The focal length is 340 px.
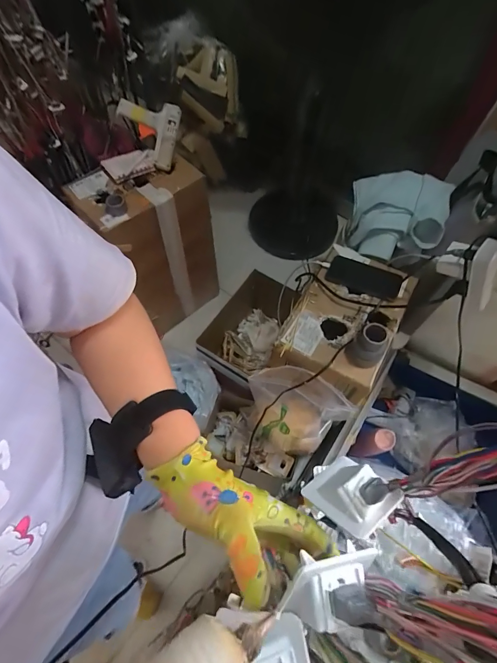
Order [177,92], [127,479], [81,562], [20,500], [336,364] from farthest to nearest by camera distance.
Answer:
[177,92]
[336,364]
[81,562]
[127,479]
[20,500]

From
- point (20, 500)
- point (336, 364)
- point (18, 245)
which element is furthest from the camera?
point (336, 364)

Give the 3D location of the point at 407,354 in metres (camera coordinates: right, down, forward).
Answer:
(0.466, 0.066, 1.006)

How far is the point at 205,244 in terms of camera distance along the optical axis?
1.207m

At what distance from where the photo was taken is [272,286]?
123.1 cm

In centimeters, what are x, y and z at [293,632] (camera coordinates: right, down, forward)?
(2.9, 19.2, 21.9)

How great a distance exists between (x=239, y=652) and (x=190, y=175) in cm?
98.6

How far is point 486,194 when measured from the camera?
32.84 inches

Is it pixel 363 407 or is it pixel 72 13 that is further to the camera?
pixel 72 13

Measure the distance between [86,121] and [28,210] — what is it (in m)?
1.567

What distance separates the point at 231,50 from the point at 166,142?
31.63 inches

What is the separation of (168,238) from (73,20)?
0.875m

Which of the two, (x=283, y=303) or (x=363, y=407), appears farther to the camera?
(x=283, y=303)

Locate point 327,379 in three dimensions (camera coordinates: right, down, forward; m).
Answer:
(0.163, 0.099, 0.707)

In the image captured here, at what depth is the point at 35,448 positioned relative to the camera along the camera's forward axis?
24.6 cm

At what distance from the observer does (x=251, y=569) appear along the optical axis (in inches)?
9.30

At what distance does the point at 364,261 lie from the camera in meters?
0.832

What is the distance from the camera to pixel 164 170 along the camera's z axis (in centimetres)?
95.8

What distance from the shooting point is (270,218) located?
1585mm

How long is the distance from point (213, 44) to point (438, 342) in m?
1.477

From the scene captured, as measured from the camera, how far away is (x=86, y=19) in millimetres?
1144

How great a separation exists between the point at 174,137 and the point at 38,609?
103.3 cm

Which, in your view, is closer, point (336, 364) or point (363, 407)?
point (336, 364)
